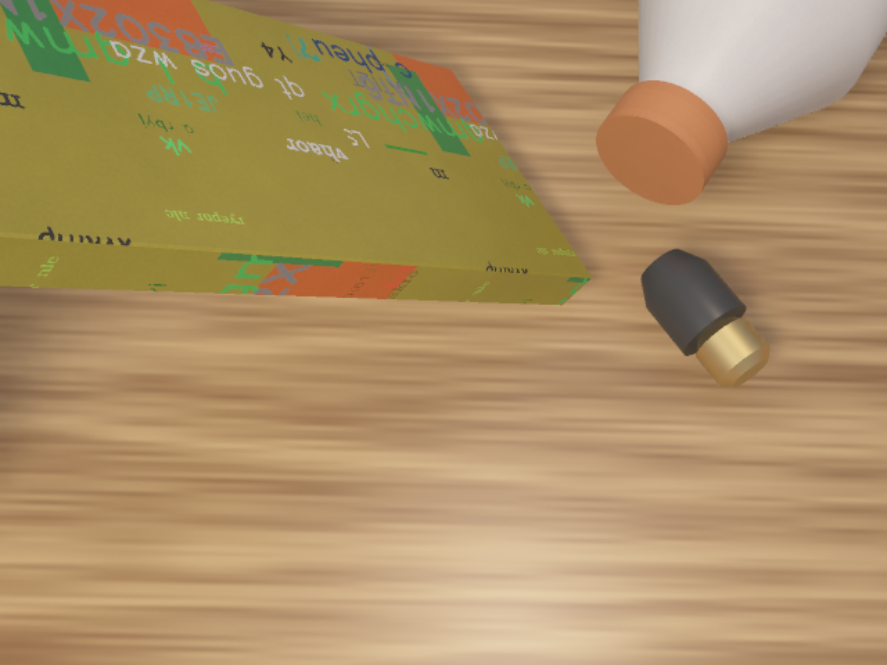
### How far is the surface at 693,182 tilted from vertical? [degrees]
0

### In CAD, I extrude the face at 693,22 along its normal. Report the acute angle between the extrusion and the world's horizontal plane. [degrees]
53

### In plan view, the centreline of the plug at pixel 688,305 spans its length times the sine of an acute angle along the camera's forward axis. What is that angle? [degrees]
57

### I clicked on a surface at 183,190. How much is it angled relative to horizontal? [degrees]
43

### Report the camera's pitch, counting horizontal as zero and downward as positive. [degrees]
63

